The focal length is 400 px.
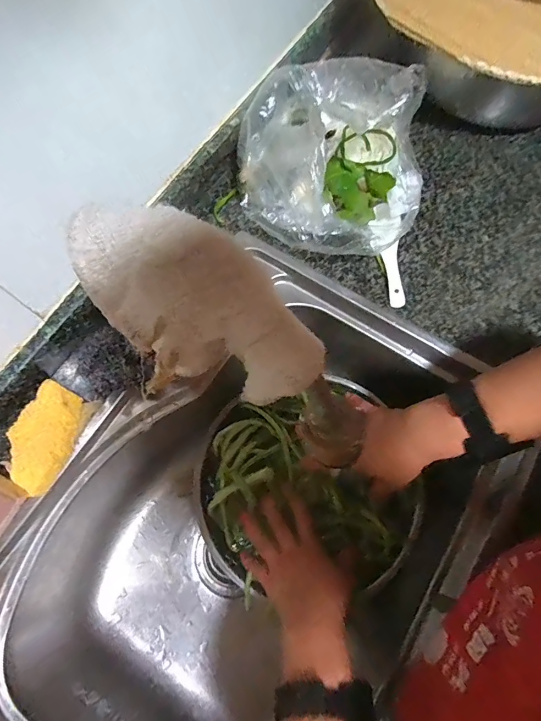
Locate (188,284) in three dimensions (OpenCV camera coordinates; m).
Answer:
(-0.036, -0.034, 0.180)

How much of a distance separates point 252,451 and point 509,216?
1.493ft

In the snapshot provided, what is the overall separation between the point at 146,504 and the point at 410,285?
18.87 inches

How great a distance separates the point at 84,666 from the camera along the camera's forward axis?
1.615ft

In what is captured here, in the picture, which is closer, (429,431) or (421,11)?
(429,431)

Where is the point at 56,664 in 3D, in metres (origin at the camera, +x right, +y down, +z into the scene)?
(-0.250, 0.355, 0.473)

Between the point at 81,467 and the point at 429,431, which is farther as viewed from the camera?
the point at 81,467

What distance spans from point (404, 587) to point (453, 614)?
6.68 inches

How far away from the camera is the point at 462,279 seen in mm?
501

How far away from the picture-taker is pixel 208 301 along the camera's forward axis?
18.2 cm

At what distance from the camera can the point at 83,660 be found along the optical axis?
495 millimetres

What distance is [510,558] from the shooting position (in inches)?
12.32

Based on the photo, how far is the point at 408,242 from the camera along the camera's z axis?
515 millimetres

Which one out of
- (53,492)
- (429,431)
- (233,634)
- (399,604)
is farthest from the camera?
(233,634)

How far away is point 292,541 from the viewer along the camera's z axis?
46.8 centimetres

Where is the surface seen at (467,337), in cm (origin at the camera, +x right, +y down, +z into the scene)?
(23.2, -2.7, 47.7)

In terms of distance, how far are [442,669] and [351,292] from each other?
1.216 feet

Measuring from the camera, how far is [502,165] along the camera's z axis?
0.559m

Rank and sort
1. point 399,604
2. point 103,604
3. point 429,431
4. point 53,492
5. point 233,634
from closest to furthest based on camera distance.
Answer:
point 429,431
point 53,492
point 399,604
point 103,604
point 233,634

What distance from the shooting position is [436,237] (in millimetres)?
515

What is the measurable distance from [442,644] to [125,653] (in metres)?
0.410

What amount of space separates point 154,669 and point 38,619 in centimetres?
16.2

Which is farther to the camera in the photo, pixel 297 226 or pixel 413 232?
pixel 413 232
